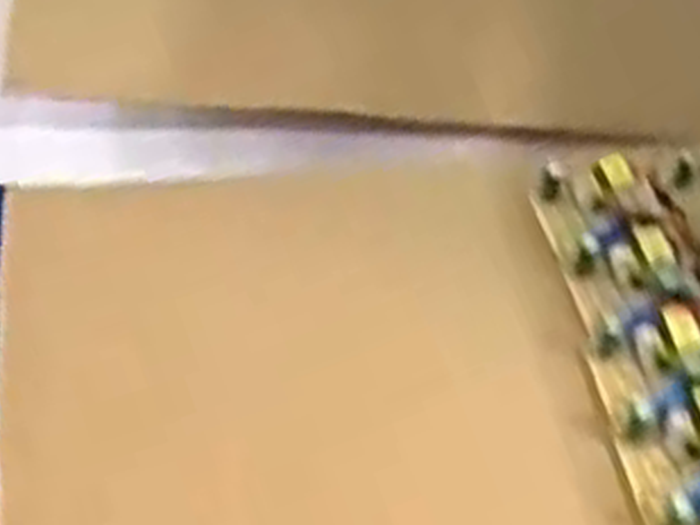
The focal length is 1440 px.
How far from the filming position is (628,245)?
50.5 centimetres

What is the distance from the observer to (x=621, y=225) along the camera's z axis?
20.11 inches

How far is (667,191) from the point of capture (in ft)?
1.732

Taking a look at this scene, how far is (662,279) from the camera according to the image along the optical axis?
0.494 metres

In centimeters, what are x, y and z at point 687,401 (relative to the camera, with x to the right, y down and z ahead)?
(10.9, 4.5, 46.5)

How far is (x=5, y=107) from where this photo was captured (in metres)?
0.705

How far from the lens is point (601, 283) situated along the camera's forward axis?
505 mm

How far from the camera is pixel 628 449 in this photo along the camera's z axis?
1.508 ft

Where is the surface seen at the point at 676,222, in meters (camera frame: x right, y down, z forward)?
(0.118, -0.014, 0.518)

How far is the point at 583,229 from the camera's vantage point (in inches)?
20.02

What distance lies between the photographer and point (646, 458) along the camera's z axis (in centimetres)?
45.8
